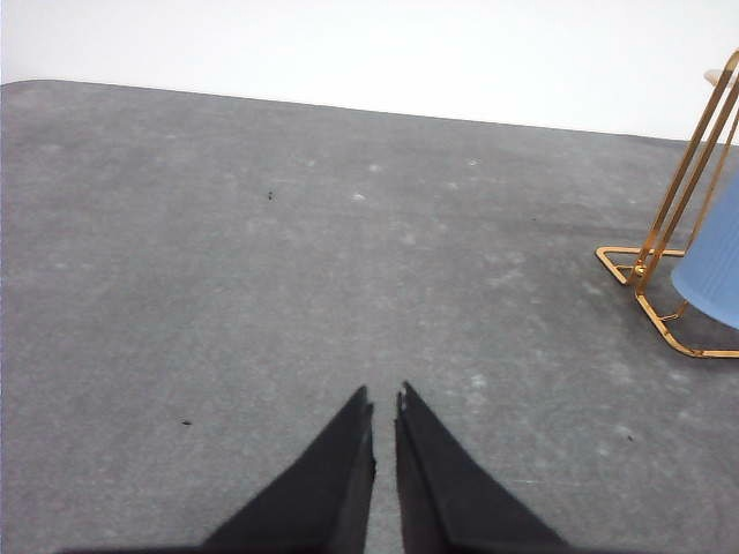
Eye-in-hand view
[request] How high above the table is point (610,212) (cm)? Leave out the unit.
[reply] 0.0
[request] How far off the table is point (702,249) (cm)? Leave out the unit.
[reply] 6.9
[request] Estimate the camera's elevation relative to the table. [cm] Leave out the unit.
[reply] 20.4
